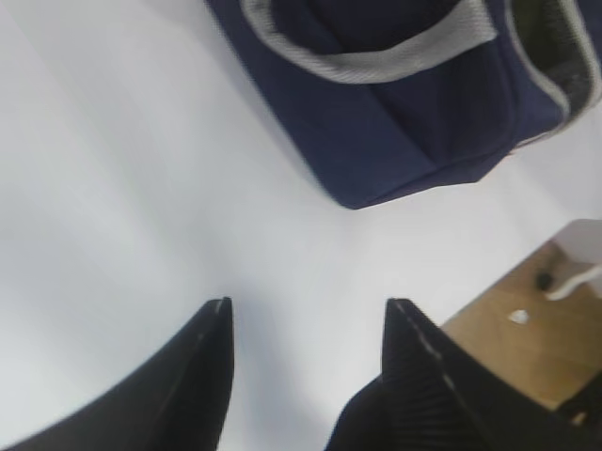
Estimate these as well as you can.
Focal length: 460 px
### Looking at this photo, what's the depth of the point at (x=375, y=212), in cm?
Around 28.9 centimetres.

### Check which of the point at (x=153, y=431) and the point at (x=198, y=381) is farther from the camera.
The point at (x=198, y=381).

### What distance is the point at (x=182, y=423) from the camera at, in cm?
Around 7.5 centimetres.

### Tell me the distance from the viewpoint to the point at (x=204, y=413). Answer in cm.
Around 9.0 centimetres.

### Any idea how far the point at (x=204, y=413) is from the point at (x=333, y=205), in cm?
Around 19.1 centimetres.

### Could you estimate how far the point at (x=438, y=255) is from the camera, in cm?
Around 31.8 centimetres.

